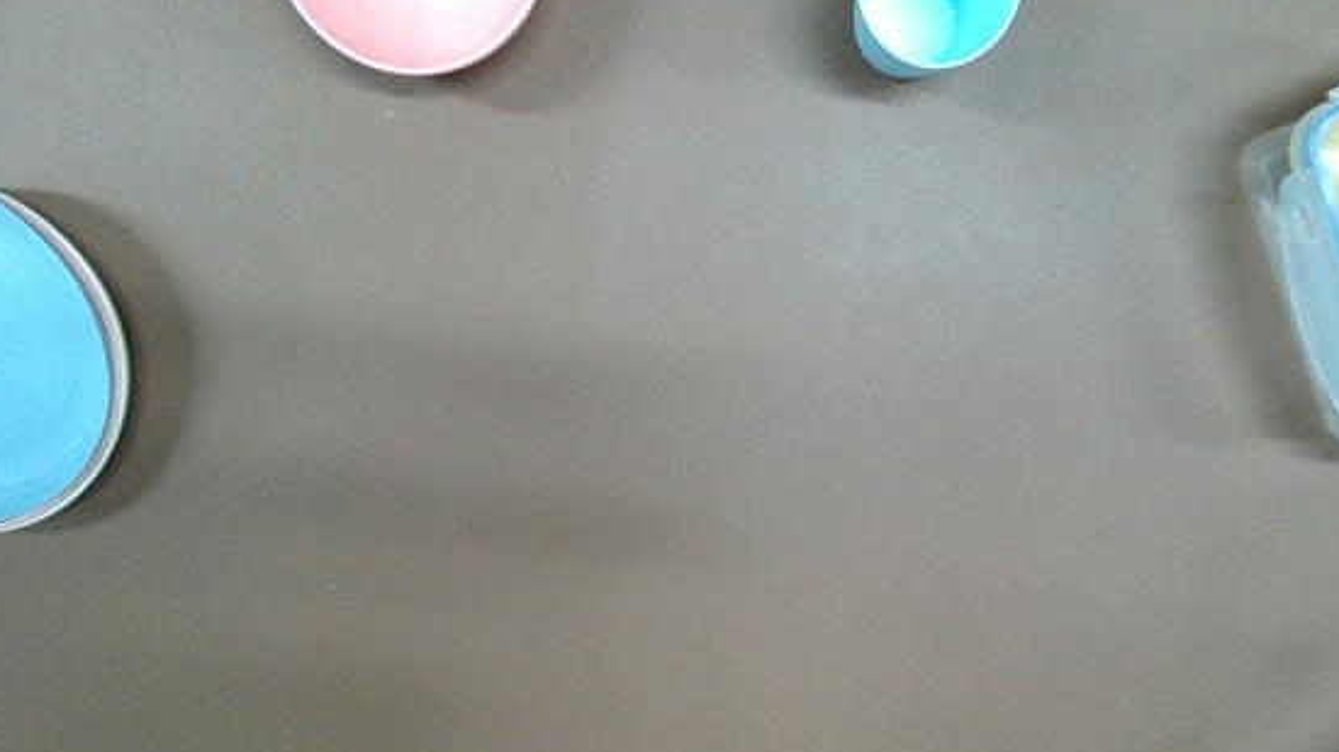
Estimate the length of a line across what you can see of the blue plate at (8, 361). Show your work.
True size ~ 16.8 cm
Opposite edges: (38, 217), (38, 522)
Size in the image = 522 - 217 = 305 px
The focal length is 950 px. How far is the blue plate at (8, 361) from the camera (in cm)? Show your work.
Distance from the camera = focal length * true size / size in the image = 950 * 16.8 / 305 = 52.3 cm
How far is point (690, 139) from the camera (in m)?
0.520
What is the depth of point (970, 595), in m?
0.574
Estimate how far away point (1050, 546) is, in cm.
56.9
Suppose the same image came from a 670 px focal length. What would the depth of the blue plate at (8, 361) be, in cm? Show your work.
Distance from the camera = focal length * true size / size in the image = 670 * 16.8 / 305 = 36.9 cm
